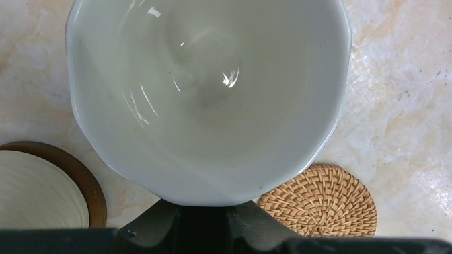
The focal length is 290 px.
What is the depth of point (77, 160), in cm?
21.3
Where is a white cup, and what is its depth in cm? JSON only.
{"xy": [200, 27], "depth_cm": 11.7}
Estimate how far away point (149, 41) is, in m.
0.107
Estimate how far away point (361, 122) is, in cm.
21.4
